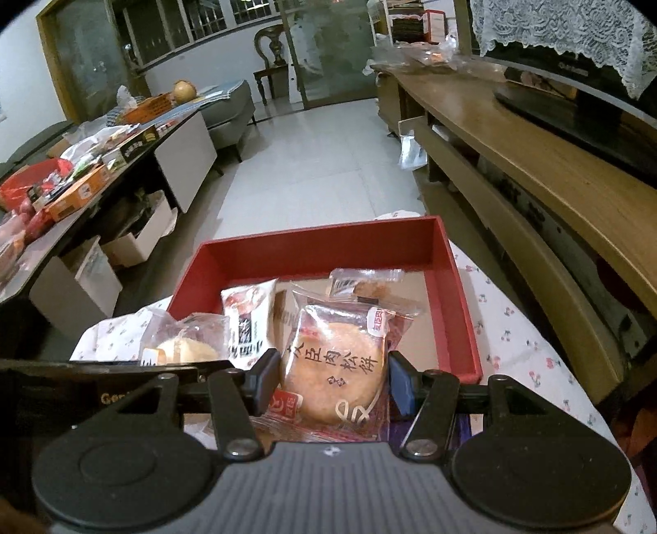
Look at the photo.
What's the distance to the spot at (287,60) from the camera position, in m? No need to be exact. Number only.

2.6

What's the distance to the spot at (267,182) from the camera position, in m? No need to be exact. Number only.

1.3

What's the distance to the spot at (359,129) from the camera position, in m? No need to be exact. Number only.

1.6

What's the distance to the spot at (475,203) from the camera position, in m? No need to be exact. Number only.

0.4

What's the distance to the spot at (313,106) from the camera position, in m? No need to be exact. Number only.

2.2

